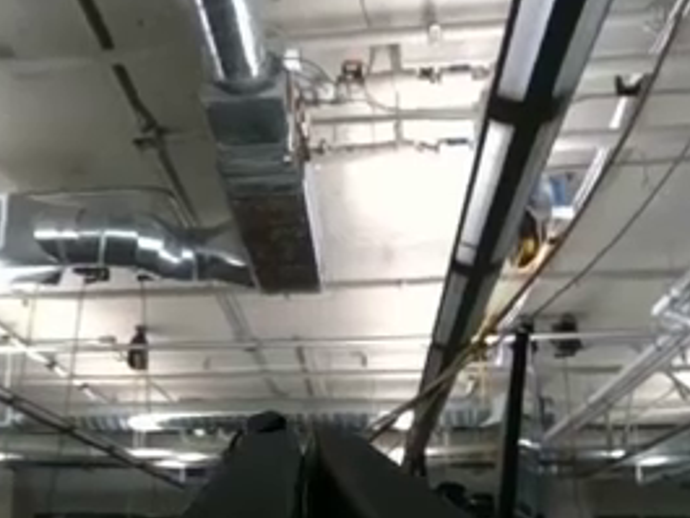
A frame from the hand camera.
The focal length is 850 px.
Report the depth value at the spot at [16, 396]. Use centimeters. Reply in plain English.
The distance from the camera to the spot at [16, 396] is 494.8 cm.

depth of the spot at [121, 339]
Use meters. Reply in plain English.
The spot at [121, 339] is at a depth of 5.098 m.

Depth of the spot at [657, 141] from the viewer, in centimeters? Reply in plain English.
The camera sees the spot at [657, 141] at a depth of 341.3 cm.

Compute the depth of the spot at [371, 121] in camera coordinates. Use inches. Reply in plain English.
Seen from the camera, the spot at [371, 121] lies at a depth of 121.9 in.

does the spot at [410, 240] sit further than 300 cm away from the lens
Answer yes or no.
yes

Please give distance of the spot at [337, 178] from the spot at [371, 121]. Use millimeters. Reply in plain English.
The segment joining the spot at [337, 178] and the spot at [371, 121] has a length of 526 mm.

